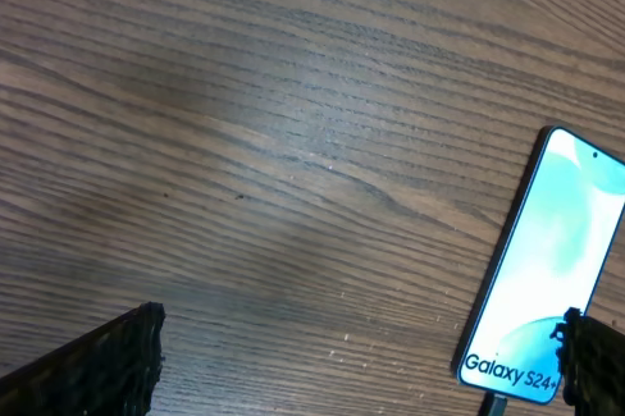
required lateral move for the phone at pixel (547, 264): right
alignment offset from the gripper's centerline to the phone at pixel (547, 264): right: 4.2 in and down: 3.0 in
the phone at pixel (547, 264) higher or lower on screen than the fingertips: higher
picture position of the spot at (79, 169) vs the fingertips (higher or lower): higher
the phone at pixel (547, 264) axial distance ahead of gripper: 5.0 in
